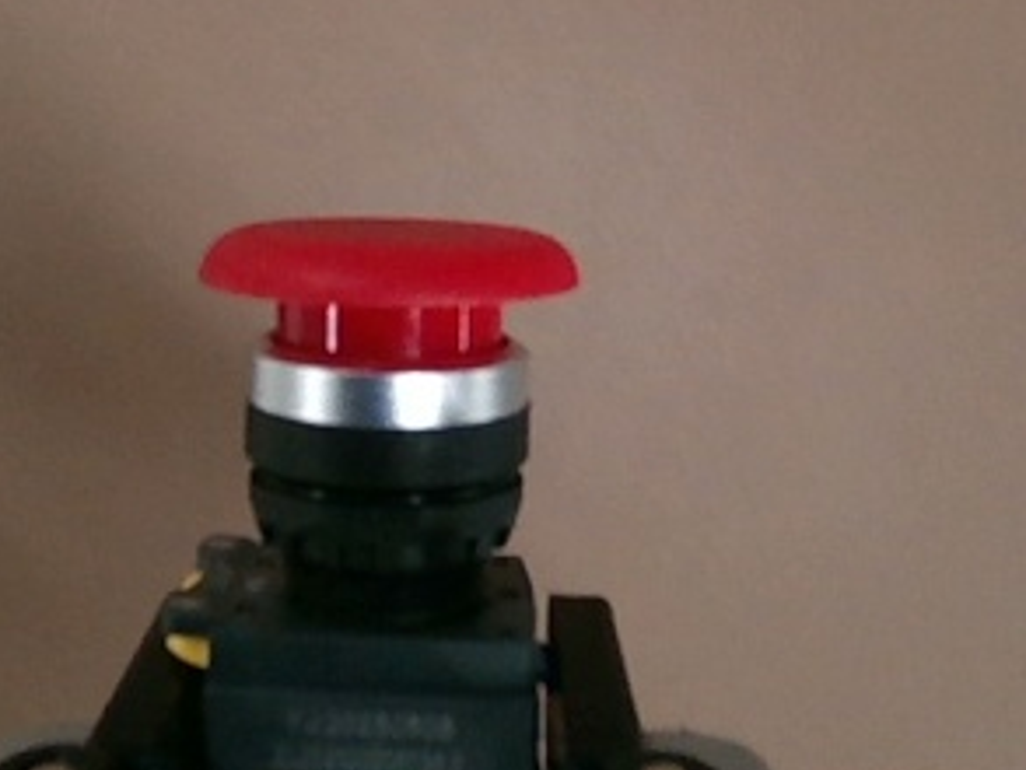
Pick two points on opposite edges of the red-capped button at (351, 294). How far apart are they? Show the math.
Actual span ≈ 3.5 cm
Edges: (229, 294), (562, 294)
Span in the image = 562 − 229 = 333 px
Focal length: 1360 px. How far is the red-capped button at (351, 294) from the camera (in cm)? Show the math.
Depth = focal length × actual span / span in the image = 1360 × 3.5 / 333 = 14.3 cm
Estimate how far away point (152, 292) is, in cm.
40.7
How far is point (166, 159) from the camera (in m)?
0.407
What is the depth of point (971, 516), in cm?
42.8
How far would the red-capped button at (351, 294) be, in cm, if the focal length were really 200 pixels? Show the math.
Depth = focal length × actual span / span in the image = 200 × 3.5 / 333 = 2.1 cm
